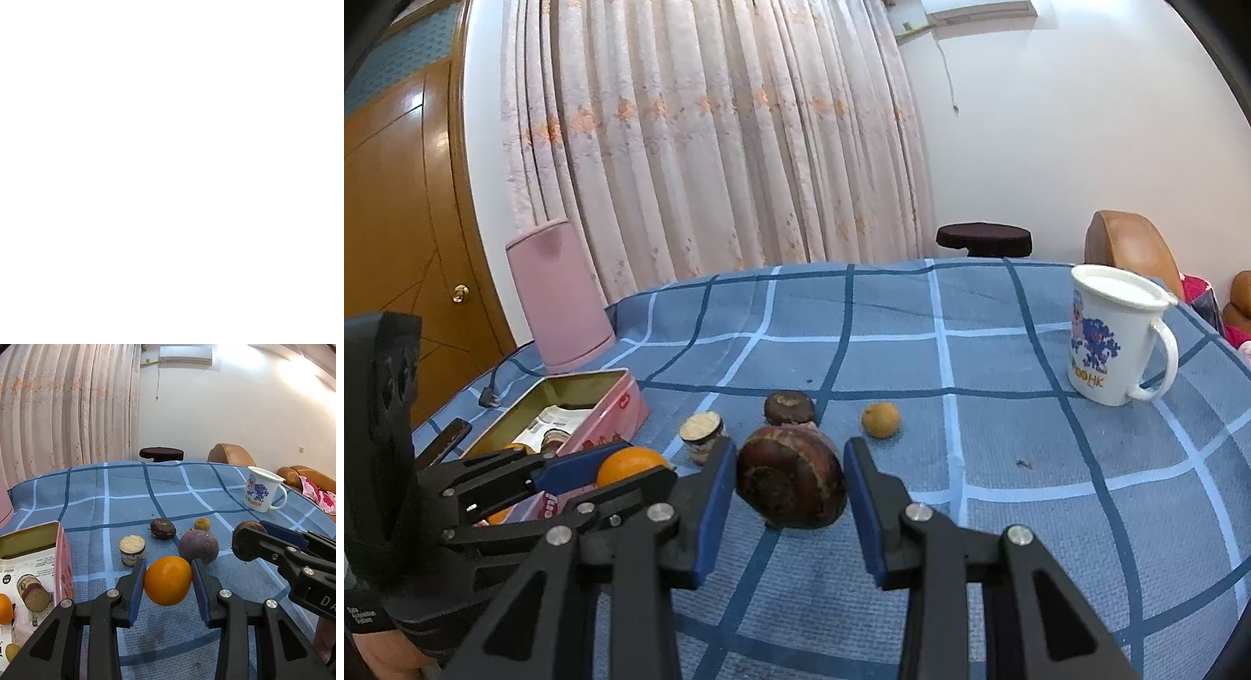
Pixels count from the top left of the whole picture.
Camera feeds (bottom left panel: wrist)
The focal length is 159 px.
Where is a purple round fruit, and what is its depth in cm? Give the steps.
Position in the image: (199, 546)
Edges: (177, 544), (219, 547)
Apparent size = √((219 − 177)² + (547 − 544)²) = 42 px
Actual size ≈ 5.0 cm
Distance = focal length × actual size ÷ apparent size = 159 × 5.0 ÷ 42 = 18.9 cm
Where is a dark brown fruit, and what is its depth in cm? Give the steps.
Position in the image: (163, 529)
Edges: (149, 527), (176, 531)
Apparent size = √((176 − 149)² + (531 − 527)²) = 27 px
Actual size ≈ 4.0 cm
Distance = focal length × actual size ÷ apparent size = 159 × 4.0 ÷ 27 = 23.6 cm
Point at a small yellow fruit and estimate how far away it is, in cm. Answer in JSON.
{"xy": [202, 524], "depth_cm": 25.4}
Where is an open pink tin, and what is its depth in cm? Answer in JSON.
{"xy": [63, 561], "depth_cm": 14.9}
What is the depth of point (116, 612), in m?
0.067
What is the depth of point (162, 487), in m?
0.390
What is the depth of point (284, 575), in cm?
7.6
